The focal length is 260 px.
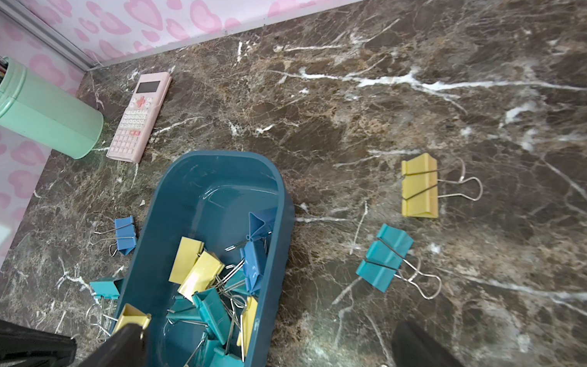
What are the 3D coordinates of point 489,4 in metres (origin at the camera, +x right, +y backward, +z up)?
(0.198, -0.296, 0.171)

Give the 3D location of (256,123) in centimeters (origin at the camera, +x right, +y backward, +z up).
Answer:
(-5.3, -35.4, 7.6)

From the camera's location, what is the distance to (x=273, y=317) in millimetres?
242

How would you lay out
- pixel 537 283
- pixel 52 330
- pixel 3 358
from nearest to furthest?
pixel 3 358
pixel 537 283
pixel 52 330

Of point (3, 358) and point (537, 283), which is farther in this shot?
point (537, 283)

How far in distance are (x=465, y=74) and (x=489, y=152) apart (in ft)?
0.265

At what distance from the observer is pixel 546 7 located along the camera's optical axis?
0.903ft

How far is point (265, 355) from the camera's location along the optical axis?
0.232 m

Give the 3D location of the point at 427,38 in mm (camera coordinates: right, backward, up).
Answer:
(144, -307, 148)

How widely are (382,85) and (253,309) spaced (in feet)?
0.861

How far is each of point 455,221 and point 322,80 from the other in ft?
0.680

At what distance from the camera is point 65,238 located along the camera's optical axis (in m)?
0.424

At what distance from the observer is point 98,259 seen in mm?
378

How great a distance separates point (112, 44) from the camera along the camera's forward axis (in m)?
0.564

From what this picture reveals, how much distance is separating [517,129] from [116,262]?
0.497 metres

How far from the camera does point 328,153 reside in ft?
0.991

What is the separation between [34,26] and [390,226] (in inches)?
31.64

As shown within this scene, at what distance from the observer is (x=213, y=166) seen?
299 mm

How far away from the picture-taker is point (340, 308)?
245 millimetres

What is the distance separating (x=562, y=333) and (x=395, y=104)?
0.699ft

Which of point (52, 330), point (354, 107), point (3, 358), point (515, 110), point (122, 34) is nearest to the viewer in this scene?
point (3, 358)

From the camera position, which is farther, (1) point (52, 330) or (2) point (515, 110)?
(1) point (52, 330)

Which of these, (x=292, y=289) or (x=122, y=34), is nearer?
(x=292, y=289)
